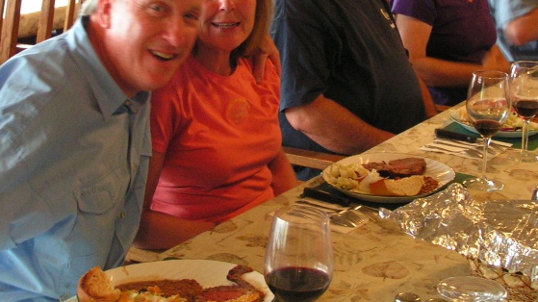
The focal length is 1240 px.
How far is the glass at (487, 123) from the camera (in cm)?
247.0
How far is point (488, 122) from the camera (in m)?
2.426
